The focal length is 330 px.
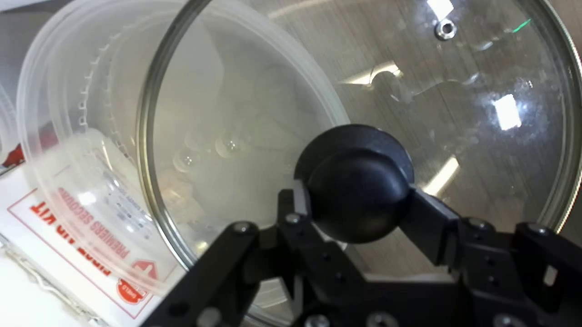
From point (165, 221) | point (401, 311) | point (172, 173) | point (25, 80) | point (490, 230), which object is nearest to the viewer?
point (401, 311)

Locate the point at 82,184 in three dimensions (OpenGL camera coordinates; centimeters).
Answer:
(-19.8, -1.9, -31.6)

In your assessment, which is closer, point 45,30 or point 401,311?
point 401,311

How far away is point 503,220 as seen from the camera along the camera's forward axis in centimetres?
27.3

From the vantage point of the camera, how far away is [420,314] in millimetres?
84

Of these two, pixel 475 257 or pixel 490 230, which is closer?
pixel 475 257

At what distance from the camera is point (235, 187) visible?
11.80 inches

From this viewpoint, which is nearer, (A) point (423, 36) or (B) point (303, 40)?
(A) point (423, 36)

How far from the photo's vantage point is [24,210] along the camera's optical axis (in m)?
0.292

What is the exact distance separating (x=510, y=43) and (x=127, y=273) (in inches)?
14.69

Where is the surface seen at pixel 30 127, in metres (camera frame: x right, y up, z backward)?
(-0.206, 0.029, -0.263)

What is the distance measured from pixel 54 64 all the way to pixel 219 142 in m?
0.134

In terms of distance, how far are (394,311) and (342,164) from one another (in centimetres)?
7.6

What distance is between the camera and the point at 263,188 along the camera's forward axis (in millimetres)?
291

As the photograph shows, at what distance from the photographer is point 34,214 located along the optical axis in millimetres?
296

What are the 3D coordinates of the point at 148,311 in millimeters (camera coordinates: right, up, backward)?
(-146, -151, -341)

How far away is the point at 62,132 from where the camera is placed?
0.956 ft

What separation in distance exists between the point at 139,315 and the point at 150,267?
0.046 meters

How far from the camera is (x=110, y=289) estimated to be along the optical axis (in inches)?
12.60

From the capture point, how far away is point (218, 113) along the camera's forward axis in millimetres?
272

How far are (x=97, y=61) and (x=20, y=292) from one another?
0.259 meters

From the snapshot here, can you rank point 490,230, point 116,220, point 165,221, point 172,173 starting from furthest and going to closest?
point 116,220 → point 172,173 → point 165,221 → point 490,230

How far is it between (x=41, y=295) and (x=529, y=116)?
0.475 metres
